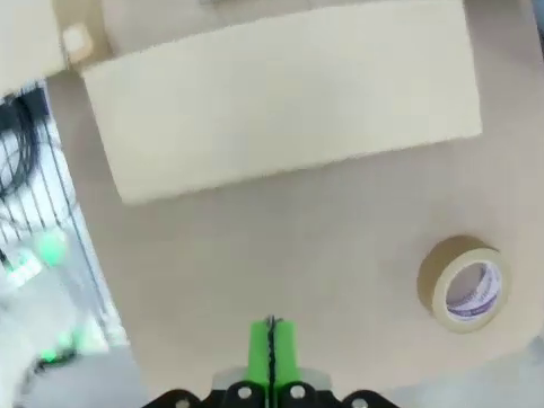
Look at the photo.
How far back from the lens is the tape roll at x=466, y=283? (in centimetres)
The distance between the lens and the tape roll at x=466, y=283 is 48 centimetres.
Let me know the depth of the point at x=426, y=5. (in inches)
From the lens, the point at x=426, y=5 is about 12 inches away.
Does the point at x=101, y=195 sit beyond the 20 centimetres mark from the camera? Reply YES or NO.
YES
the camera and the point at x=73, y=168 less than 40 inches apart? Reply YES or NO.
YES
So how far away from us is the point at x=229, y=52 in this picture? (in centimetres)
The camera sees the point at x=229, y=52 at a depth of 31 centimetres.
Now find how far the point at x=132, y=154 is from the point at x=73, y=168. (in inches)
The direct distance between the point at x=73, y=168 and the point at x=132, y=154 works out to 6 inches.
